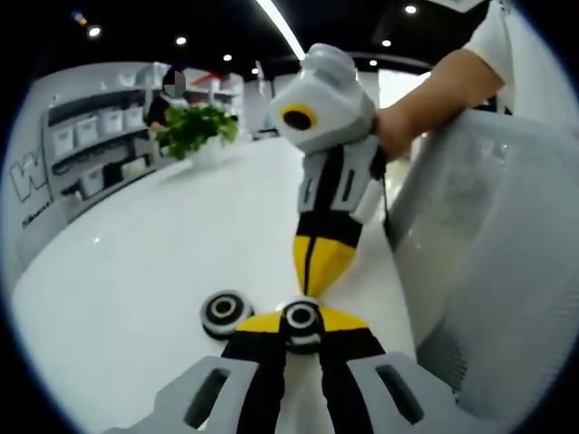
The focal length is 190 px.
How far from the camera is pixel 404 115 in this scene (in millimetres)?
173

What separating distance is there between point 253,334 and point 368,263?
0.490 feet

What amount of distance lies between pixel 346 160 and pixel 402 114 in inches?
4.68

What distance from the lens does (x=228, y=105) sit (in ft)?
11.857

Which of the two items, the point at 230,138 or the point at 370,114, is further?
the point at 230,138

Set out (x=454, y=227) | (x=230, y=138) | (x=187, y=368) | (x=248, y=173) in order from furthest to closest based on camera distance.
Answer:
(x=230, y=138), (x=248, y=173), (x=454, y=227), (x=187, y=368)

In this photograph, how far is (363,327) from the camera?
8.1 centimetres

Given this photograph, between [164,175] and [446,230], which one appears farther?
[164,175]

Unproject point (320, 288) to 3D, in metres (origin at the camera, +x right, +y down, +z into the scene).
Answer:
(0.023, 0.053, 0.135)

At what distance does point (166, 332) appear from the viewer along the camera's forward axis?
0.125 meters

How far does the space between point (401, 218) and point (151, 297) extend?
0.325 metres

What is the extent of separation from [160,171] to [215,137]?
54.6cm

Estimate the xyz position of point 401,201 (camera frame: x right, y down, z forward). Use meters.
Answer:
(0.157, -0.023, 0.239)

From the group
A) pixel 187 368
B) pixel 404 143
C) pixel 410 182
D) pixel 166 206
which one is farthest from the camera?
pixel 166 206

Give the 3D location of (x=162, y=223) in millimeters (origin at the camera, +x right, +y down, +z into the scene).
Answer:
(-251, 11, 324)

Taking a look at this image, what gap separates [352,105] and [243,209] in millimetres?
262

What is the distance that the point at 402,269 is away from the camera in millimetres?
186

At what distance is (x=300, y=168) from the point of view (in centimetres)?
55.7

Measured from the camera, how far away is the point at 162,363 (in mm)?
97

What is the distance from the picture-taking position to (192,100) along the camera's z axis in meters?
2.665

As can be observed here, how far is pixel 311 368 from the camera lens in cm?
10.2

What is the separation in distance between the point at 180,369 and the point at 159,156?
8.166 feet

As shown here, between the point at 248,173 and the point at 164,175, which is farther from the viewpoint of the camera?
the point at 164,175
